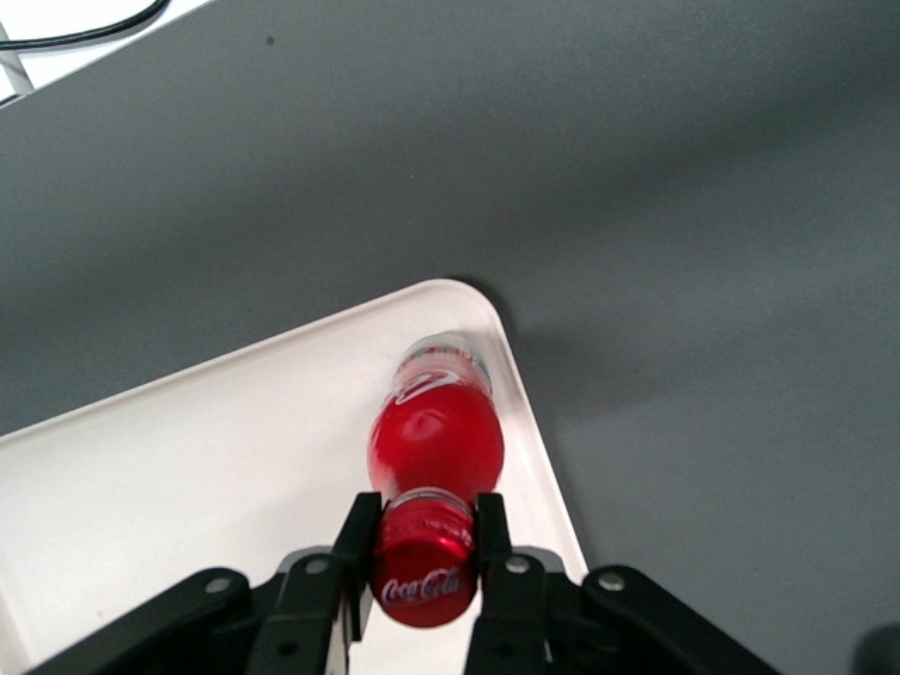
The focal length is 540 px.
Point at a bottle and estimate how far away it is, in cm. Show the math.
Position in the image: (436, 442)
Endpoints: (371, 480), (495, 480)
Size in pixels = 495 - 371 = 124 px
True size ≈ 4.0 cm
Distance from the camera = focal length * true size / size in pixels = 540 * 4.0 / 124 = 17.4 cm
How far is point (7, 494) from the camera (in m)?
0.331
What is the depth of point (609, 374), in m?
0.303
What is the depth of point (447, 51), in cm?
28.7
